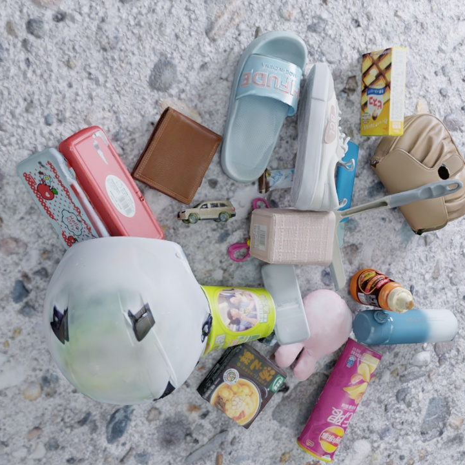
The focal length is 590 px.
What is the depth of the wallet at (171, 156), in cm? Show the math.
Opposite edges: (194, 120), (158, 191)
True size across the view ≈ 12.1 cm
Apparent size = √((194 - 158)² + (191 - 120)²) = 80 px
Distance = focal length × true size / apparent size = 590 × 12.1 / 80 = 89.2 cm
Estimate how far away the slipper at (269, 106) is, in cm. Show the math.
Opposite edges: (278, 31), (246, 182)
True size across the view ≈ 24.0 cm
Apparent size = √((278 - 246)² + (182 - 31)²) = 154 px
Distance = focal length × true size / apparent size = 590 × 24.0 / 154 = 91.9 cm
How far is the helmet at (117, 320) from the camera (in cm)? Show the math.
Opposite edges: (124, 237), (124, 405)
True size across the view ≈ 22.7 cm
Apparent size = 405 - 237 = 168 px
Distance = focal length × true size / apparent size = 590 × 22.7 / 168 = 79.7 cm
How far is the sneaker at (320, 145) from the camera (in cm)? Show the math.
Opposite edges: (327, 64), (315, 210)
True size across the view ≈ 23.2 cm
Apparent size = √((327 - 315)² + (210 - 64)²) = 146 px
Distance = focal length × true size / apparent size = 590 × 23.2 / 146 = 93.8 cm
